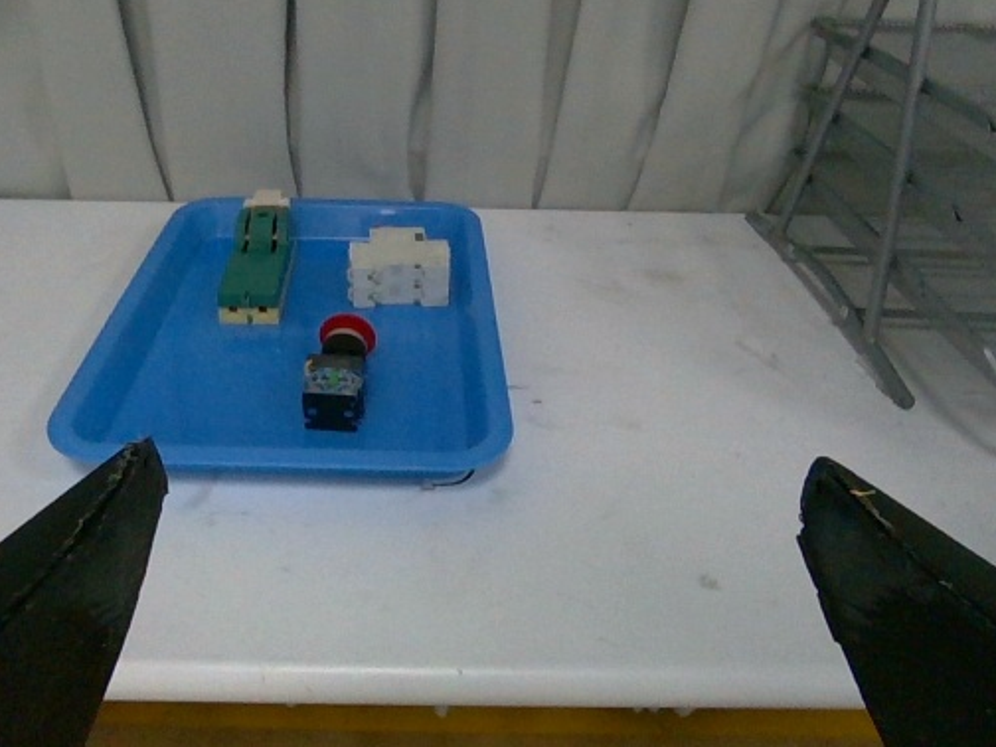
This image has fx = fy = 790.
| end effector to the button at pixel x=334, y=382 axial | 30 cm |
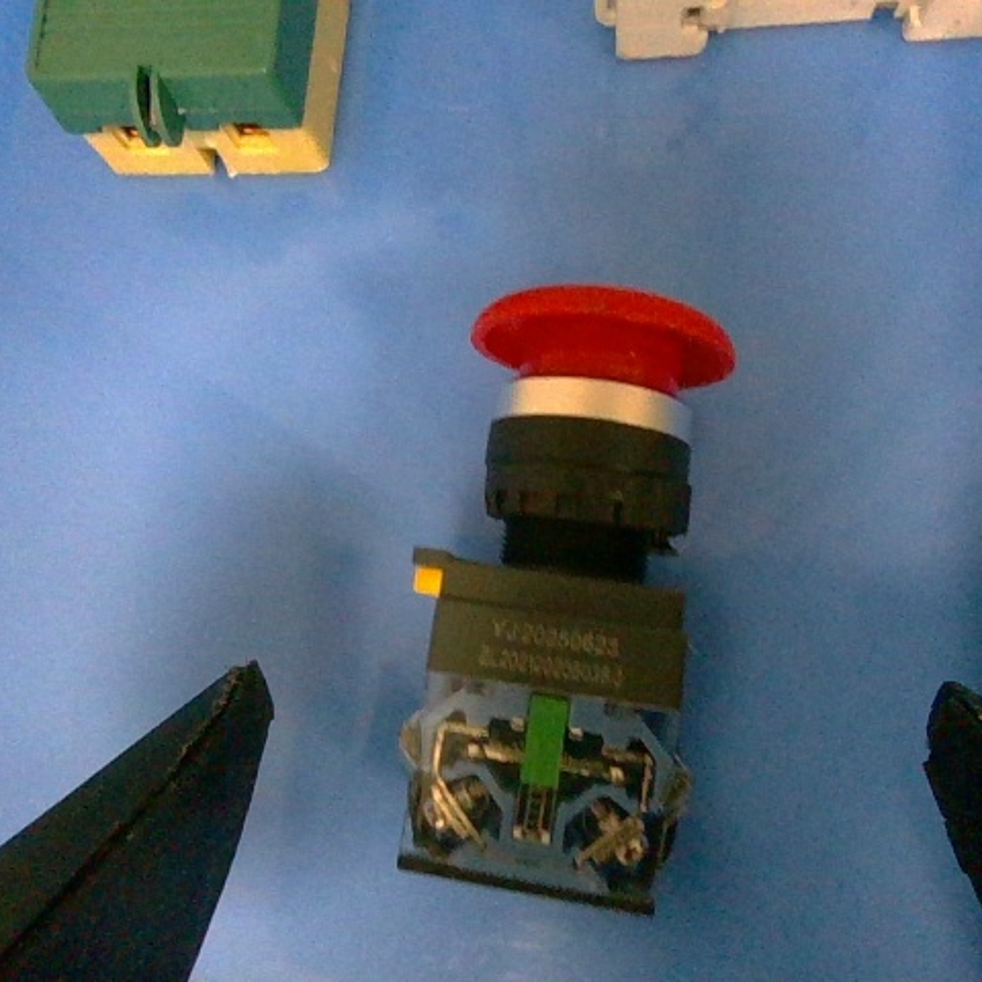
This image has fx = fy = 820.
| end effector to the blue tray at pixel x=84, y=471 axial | 5 cm |
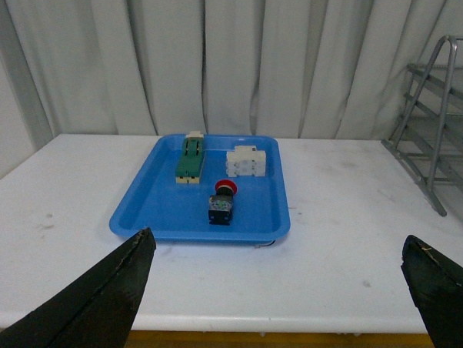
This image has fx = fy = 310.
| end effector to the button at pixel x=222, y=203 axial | 31 cm |
